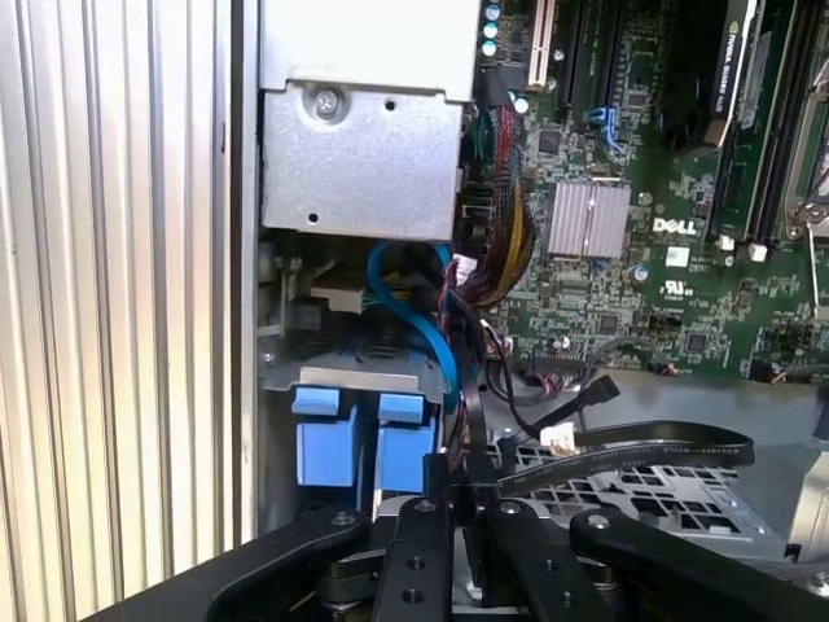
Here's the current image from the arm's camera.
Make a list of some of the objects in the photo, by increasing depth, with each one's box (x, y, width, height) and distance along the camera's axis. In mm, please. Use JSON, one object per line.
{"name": "black cable", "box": [499, 421, 255, 75], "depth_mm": 181}
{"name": "black cable", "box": [457, 350, 30, 104], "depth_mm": 226}
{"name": "black graphics card", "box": [662, 0, 96, 156], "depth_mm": 231}
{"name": "multicolored wire bundle", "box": [460, 108, 76, 200], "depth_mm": 235}
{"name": "silver heatsink", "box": [548, 183, 83, 76], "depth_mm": 299}
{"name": "green motherboard", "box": [490, 0, 339, 378], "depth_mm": 312}
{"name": "black cable", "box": [579, 336, 91, 50], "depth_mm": 320}
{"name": "black cable", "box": [492, 332, 47, 106], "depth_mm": 327}
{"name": "black cable", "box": [486, 360, 68, 48], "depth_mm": 332}
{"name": "corrugated metal panel", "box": [0, 0, 233, 622], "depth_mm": 361}

